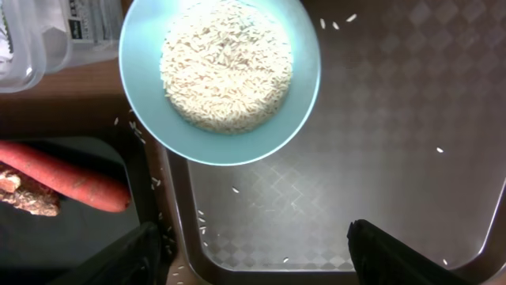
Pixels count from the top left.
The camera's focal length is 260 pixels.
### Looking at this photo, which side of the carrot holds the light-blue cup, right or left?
Right.

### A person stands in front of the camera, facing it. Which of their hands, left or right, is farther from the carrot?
Left.

